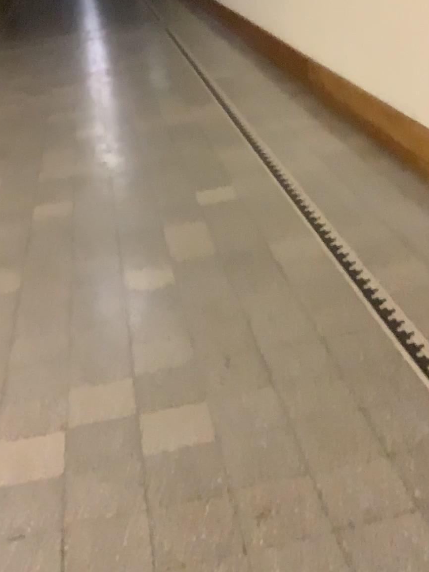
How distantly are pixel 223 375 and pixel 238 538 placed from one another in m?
0.68

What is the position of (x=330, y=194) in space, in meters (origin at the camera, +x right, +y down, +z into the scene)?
(0.54, -0.43, 3.67)

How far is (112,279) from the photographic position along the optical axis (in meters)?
3.13

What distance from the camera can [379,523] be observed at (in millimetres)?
1793

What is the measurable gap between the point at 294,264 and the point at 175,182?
1248 millimetres

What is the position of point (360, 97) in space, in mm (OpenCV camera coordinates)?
(839, -1082, 4470)

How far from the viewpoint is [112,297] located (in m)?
2.99

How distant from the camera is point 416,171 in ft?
12.5

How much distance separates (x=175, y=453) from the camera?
6.99 feet

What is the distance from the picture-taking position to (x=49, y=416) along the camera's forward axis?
2355 mm

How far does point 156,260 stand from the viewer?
3.24 metres

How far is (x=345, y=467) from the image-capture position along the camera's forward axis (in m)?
1.98

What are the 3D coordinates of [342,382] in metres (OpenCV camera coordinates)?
(0.37, 0.28, 2.30)

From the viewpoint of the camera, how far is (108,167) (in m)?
4.45
